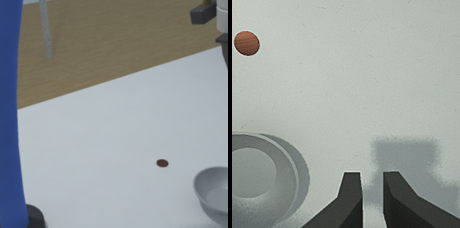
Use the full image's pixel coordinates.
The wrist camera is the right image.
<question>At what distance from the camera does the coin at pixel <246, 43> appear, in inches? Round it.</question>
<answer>10 in.</answer>
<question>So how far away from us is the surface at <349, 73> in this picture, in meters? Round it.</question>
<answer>0.28 m.</answer>
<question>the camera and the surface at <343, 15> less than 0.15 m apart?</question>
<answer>No.</answer>
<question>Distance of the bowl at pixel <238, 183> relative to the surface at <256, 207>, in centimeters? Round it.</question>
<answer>3 cm.</answer>
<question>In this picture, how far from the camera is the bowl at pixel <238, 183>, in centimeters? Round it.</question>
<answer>29 cm.</answer>
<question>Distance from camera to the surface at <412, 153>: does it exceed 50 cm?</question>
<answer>No.</answer>
